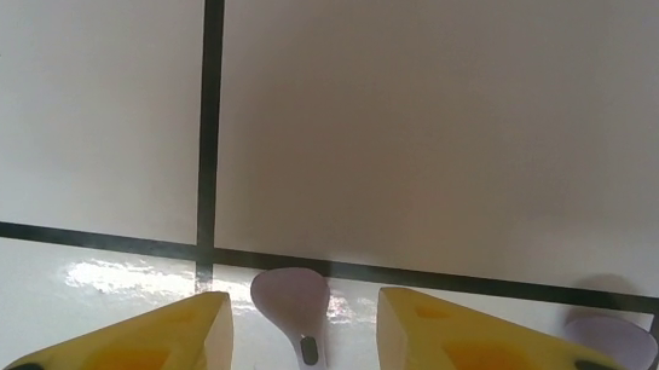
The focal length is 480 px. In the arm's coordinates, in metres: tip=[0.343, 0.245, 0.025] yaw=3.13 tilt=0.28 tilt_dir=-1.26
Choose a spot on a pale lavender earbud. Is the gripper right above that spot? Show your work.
Pale lavender earbud: at (289, 295)
Spot straight below the gripper: (305, 302)
Error right in the image ≈ -0.004 m
Error up in the image ≈ 0.000 m
Image right, in the arm's axes = (cos(yaw), sin(yaw)) = (cos(3.13), sin(3.13)) = (-1.000, 0.012)
Image up, in the arm's axes = (-sin(yaw), cos(yaw)) = (-0.012, -1.000)
Move = error right * image right + error up * image up = -0.004 * (-1.000, 0.012) + 0.000 * (-0.012, -1.000) = (0.004, 0.000) m
Goal = tip + move = (0.343, 0.245) + (0.004, 0.000) = (0.347, 0.245) m
Length of the move = sqrt(0.004^2 + 0.000^2) = 0.004 m
Lined up (within 0.02 m)? 0.004 < 0.02, so yes
